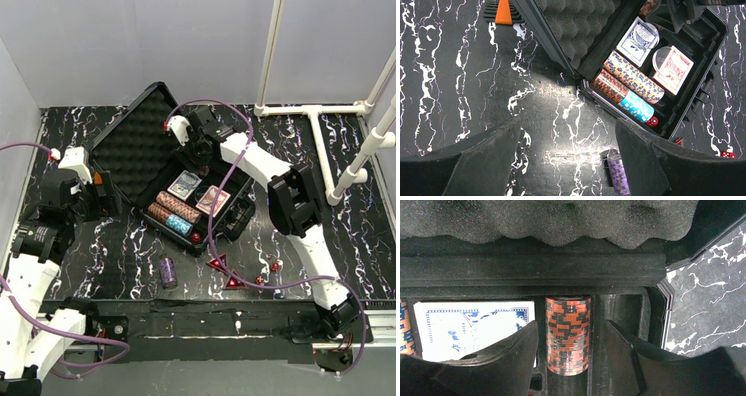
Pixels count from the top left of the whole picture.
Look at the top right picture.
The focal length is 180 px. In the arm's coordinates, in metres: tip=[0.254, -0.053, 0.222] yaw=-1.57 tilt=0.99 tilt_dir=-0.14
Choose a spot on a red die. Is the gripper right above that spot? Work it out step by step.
Red die: at (653, 121)
Where the gripper would land: (546, 119)
Error right in the picture ≈ 0.218 m
Error up in the picture ≈ -0.004 m
Picture right, in the arm's axes = (cos(yaw), sin(yaw)) = (cos(-1.57), sin(-1.57)) = (0.001, -1.000)
Picture up, in the arm's axes = (-sin(yaw), cos(yaw)) = (1.000, 0.001)
Move = error right × picture right + error up × picture up = 0.218 × (0.001, -1.000) + (-0.004) × (1.000, 0.001) = (-0.004, -0.218) m
Target = tip + move = (0.254, -0.053) + (-0.004, -0.218) = (0.250, -0.271) m
Distance to move = √((-0.004)² + (-0.218)²) = 0.218 m
Lined up (within 0.02 m)? 0.218 ≥ 0.02, so no
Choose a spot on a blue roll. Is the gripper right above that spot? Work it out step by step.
Blue roll: at (637, 107)
Where the gripper would land: (546, 119)
Error right in the picture ≈ 0.169 m
Error up in the picture ≈ 0.022 m
Picture right, in the arm's axes = (cos(yaw), sin(yaw)) = (cos(-1.57), sin(-1.57)) = (0.001, -1.000)
Picture up, in the arm's axes = (-sin(yaw), cos(yaw)) = (1.000, 0.001)
Move = error right × picture right + error up × picture up = 0.169 × (0.001, -1.000) + 0.022 × (1.000, 0.001) = (0.022, -0.169) m
Target = tip + move = (0.254, -0.053) + (0.022, -0.169) = (0.276, -0.222) m
Distance to move = √(0.022² + (-0.169)²) = 0.170 m
Lined up (within 0.02 m)? 0.170 ≥ 0.02, so no
